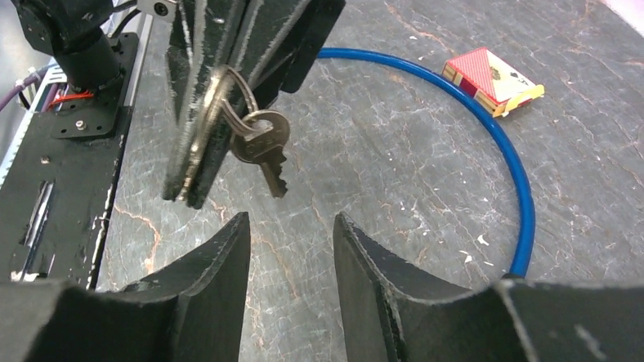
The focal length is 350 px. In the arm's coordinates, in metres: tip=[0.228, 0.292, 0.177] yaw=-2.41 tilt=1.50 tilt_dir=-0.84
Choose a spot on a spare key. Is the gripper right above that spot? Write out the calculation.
Spare key: pixel (266, 140)
Going straight down, the gripper lands at: (293, 319)
Offset right in the picture ≈ -0.007 m
Offset up in the picture ≈ -0.006 m, after correcting for the viewing angle (in raw pixels, the point is above the landing spot)
Picture right, in the arm's axes = (cos(yaw), sin(yaw)) = (cos(-2.41), sin(-2.41)) = (-0.744, -0.668)
Picture up, in the arm's axes = (-sin(yaw), cos(yaw)) = (0.668, -0.744)
Move = offset right × picture right + offset up × picture up = -0.007 × (-0.744, -0.668) + (-0.006) × (0.668, -0.744) = (0.001, 0.009) m
Target = tip + move = (0.228, 0.292) + (0.001, 0.009) = (0.229, 0.301) m
Length of the move = √(0.001² + 0.009²) = 0.009 m
Lined up (within 0.02 m)? 0.009 < 0.02, so yes
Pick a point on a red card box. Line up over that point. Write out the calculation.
Red card box: pixel (490, 79)
Going straight down, the gripper lands at: (293, 319)
Offset right in the picture ≈ 0.234 m
Offset up in the picture ≈ 0.266 m
Picture right, in the arm's axes = (cos(yaw), sin(yaw)) = (cos(-2.41), sin(-2.41)) = (-0.744, -0.668)
Picture up, in the arm's axes = (-sin(yaw), cos(yaw)) = (0.668, -0.744)
Move = offset right × picture right + offset up × picture up = 0.234 × (-0.744, -0.668) + 0.266 × (0.668, -0.744) = (0.004, -0.354) m
Target = tip + move = (0.228, 0.292) + (0.004, -0.354) = (0.232, -0.062) m
Length of the move = √(0.004² + (-0.354)²) = 0.354 m
Lined up to begin with (within 0.02 m)? 0.354 ≥ 0.02, so no
